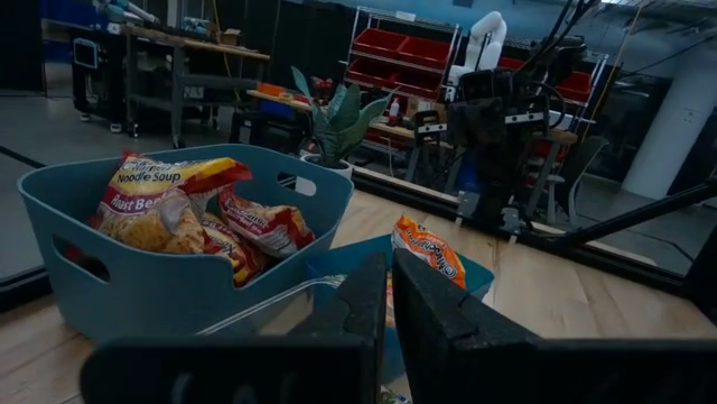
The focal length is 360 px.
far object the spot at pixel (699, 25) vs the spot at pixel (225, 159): The spot at pixel (699, 25)
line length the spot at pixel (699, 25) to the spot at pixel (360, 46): 3.48 m
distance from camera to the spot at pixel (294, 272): 0.34 m
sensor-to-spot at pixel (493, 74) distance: 0.51 m
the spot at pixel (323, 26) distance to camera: 3.52 m
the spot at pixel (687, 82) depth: 3.75 m
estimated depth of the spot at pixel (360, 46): 3.20 m
